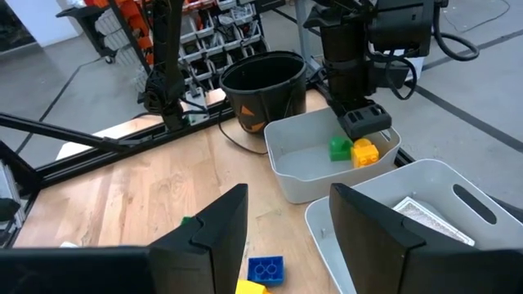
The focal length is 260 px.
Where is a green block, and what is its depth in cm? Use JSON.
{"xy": [340, 144], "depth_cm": 46.3}
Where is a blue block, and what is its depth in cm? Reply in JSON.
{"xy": [265, 274], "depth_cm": 34.3}
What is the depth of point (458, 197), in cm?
32.4
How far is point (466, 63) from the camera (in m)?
2.089
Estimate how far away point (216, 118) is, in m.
0.659
